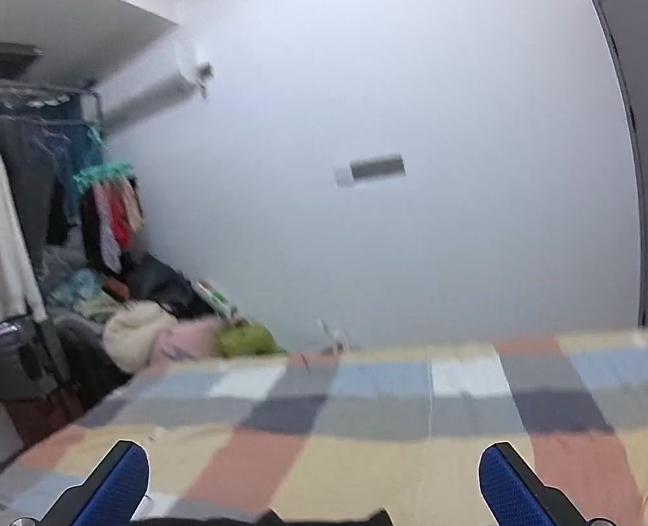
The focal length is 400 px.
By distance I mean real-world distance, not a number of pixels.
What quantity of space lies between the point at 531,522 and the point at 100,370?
2221mm

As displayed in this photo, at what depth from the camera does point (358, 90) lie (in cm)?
182.8

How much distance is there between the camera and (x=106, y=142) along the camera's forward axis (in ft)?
7.409

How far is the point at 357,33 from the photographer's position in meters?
1.761

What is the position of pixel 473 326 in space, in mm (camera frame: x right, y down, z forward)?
(771, 308, 1913)

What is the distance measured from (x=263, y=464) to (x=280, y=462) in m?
0.034

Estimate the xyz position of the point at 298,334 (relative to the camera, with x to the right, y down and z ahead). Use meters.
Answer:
(-0.140, 0.399, 2.184)

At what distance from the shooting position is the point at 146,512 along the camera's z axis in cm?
57.0

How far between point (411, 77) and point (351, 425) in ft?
5.342

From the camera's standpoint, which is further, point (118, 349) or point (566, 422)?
point (118, 349)

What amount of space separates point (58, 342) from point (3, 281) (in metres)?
0.652

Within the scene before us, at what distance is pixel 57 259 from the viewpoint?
184.4 centimetres

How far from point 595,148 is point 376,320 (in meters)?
1.470

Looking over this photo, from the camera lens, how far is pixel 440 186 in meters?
1.824

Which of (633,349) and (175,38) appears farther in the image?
(175,38)

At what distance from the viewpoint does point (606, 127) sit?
1.502 meters

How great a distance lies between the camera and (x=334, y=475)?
62.9 cm

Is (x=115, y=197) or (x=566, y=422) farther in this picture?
(x=115, y=197)

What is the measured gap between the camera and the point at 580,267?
1684mm

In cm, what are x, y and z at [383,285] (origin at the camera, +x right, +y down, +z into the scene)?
(30.1, 11.3, 200.4)

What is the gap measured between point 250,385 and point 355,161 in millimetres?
1260

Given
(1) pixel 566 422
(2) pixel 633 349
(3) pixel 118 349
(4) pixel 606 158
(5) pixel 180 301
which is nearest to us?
(1) pixel 566 422

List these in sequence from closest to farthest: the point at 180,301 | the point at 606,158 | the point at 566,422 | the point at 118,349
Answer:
the point at 566,422 < the point at 606,158 < the point at 118,349 < the point at 180,301
